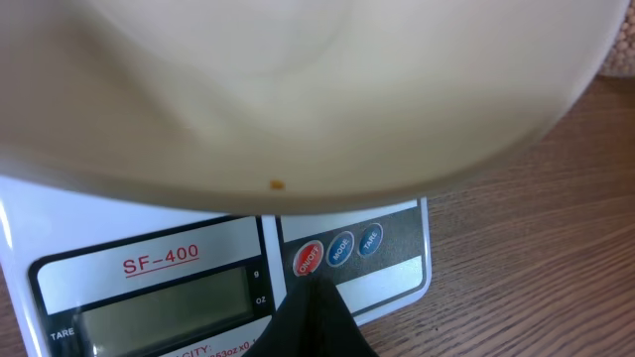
### How far does the camera sit from pixel column 61, row 223?
A) 1.9 in B) 0.5 in C) 3.6 in D) 1.0 in
C

### How far does the camera sit from pixel column 240, row 315?
A) 1.0 in B) 2.2 in C) 0.5 in D) 4.6 in
D

### How far does the camera sit from pixel column 159, row 26?
A) 2.2 in B) 3.6 in
B

### How far does the camera sit from pixel column 244, row 284?
A) 4.6 in B) 35.4 in C) 17.9 in D) 9.0 in
A

### How far does the camera sit from pixel column 214, row 331?
A) 4.4 in B) 2.6 in
A

### How far does the camera sit from pixel column 268, row 302?
A) 1.9 in B) 7.4 in C) 3.0 in D) 4.7 in
D

### I'm wondering how far pixel column 183, row 299 is from pixel column 240, row 315.
A) 1.6 in B) 3.0 in C) 5.7 in D) 0.8 in
D

### Depth reading at pixel column 183, row 299?
A) 4.2 in B) 2.3 in C) 1.3 in D) 7.6 in
A

